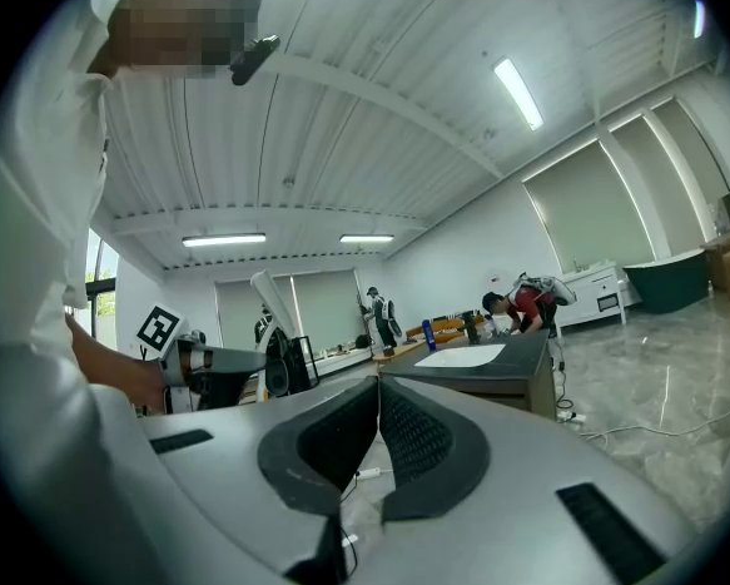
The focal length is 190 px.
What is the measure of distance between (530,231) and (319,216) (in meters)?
3.649

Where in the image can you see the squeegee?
(269, 300)

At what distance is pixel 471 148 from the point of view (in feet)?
6.412

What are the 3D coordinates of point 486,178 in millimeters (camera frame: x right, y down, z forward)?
(2221, -2103, 2745)

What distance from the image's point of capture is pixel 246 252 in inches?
143.15

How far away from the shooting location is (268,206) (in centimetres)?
248.9

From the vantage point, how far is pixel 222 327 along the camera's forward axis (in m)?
3.651

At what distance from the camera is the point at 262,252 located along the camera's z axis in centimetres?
386.5

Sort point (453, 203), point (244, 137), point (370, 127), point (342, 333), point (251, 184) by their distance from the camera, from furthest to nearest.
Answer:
point (342, 333)
point (453, 203)
point (251, 184)
point (370, 127)
point (244, 137)

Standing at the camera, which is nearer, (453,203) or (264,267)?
(453,203)

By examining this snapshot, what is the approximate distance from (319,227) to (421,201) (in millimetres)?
2029

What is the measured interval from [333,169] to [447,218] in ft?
9.426

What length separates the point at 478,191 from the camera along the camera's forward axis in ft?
9.653

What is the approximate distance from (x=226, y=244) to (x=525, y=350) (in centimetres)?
431.2

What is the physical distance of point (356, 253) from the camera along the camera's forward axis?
541.4 centimetres

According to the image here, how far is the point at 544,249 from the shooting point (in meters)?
2.362

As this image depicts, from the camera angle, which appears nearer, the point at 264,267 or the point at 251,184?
the point at 251,184

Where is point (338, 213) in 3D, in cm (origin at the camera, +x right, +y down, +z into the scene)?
(-46.1, -134.6, 307.3)
